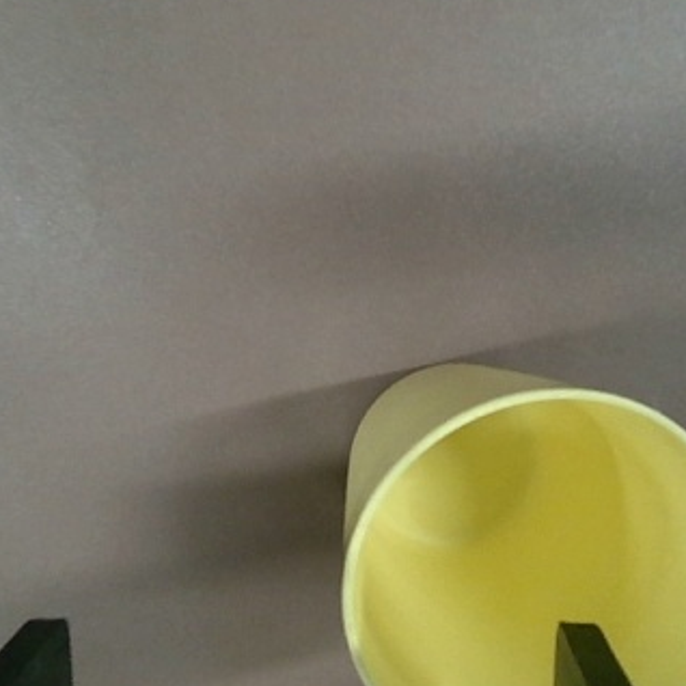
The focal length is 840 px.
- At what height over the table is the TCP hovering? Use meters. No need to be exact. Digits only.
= 0.07
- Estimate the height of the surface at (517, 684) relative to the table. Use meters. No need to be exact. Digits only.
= 0.06
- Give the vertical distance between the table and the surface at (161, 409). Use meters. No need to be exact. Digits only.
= 0.00
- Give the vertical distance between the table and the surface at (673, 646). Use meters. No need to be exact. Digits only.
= 0.07
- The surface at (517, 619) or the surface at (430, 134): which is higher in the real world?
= surface at (517, 619)
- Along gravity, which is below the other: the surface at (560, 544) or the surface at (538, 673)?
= surface at (560, 544)
